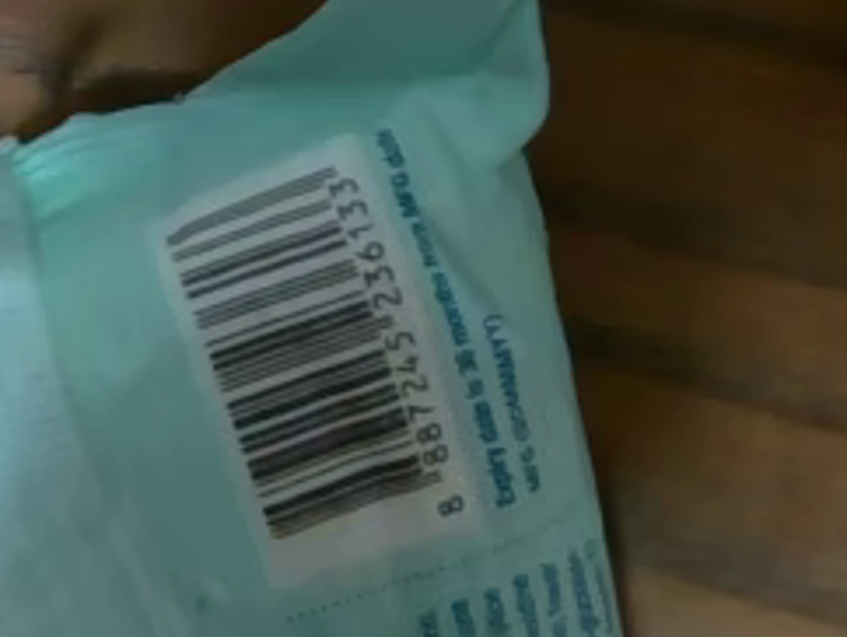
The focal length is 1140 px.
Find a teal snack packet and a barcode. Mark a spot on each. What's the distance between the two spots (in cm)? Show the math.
Teal snack packet: at (134, 484), depth ≈ 8.6 cm
Barcode: at (281, 246), depth ≈ 8.3 cm
Offset across the image ≈ 2.1 cm
Depth offset = 8.6 − 8.3 = 0.3 cm
Straight-line distance = √(offset across the image² + depth offset²) = √(2.1² + 0.3²) = 2.1 cm
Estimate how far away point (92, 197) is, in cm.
8.4
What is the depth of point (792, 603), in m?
0.109
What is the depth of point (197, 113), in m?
0.086
